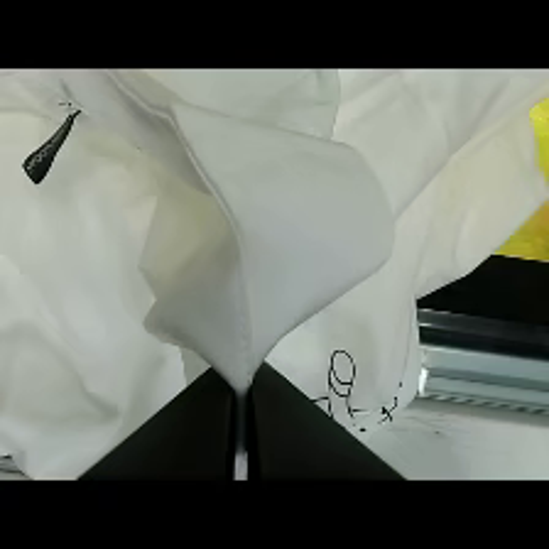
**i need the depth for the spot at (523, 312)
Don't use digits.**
three hundred forty-five millimetres

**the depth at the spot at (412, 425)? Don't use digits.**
three hundred eighty-three millimetres

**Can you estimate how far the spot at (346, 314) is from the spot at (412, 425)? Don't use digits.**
one hundred twenty-eight millimetres

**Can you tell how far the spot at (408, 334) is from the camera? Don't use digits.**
three hundred seventeen millimetres

